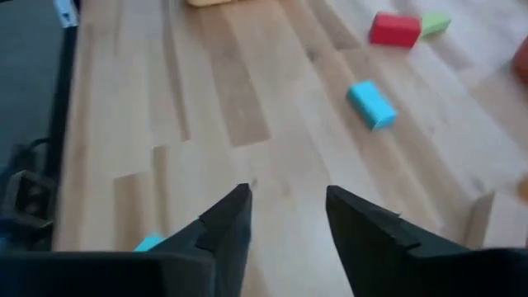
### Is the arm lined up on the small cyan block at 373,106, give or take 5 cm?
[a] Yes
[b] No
b

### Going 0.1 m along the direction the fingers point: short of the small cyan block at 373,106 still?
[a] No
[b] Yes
b

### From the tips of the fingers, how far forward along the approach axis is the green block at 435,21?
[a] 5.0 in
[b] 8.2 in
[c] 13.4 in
c

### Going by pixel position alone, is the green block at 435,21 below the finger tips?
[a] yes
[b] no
b

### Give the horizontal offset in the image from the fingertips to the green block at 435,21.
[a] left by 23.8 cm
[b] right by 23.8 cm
b

